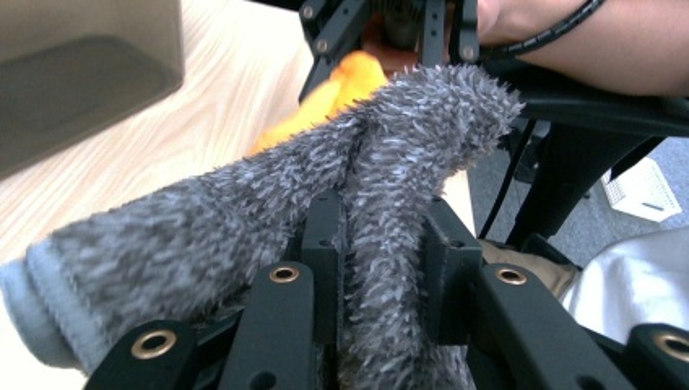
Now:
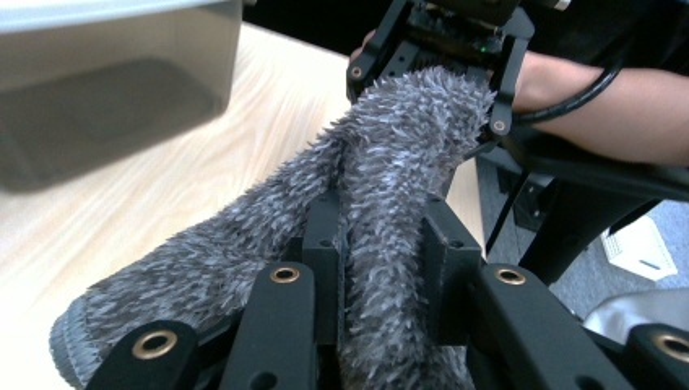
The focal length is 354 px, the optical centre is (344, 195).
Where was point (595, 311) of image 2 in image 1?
[595, 258]
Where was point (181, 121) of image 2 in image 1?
[130, 100]
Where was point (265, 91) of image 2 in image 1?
[225, 60]
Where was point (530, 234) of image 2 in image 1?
[528, 187]
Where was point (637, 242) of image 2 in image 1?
[639, 185]
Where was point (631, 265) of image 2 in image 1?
[634, 209]
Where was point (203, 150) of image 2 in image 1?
[159, 129]
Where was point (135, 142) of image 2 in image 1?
[80, 128]
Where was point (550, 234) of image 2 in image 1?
[546, 184]
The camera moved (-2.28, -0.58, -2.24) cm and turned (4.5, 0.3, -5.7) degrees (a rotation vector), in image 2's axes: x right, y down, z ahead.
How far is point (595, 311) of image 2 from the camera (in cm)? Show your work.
Same point in image 1: (595, 258)
Lens distortion: small
With the camera's turn undone = (595, 258) rotated by (-4.5, -0.3, 5.7) degrees = (588, 312)
Parallax in x = 588 − 595 = -7 px, too small to triangulate
Estimated depth ≈ 38.1 cm
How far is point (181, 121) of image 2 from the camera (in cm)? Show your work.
Same point in image 1: (130, 100)
Lens distortion: small
With the camera's turn undone = (130, 100) rotated by (-4.5, -0.3, 5.7) degrees = (141, 109)
Parallax in x = 141 − 181 = -40 px
Pixels from centre = 141 − 344 = -203 px
Depth = (focal length × move right − pixels from centre × move ahead) ÷ parallax = (354 × (-2.28) − (-203) × (-2.24)) ÷ (-40) = (-807.12 − 454.72) ÷ (-40) = -1261.84 ÷ (-40) = 31.5 cm
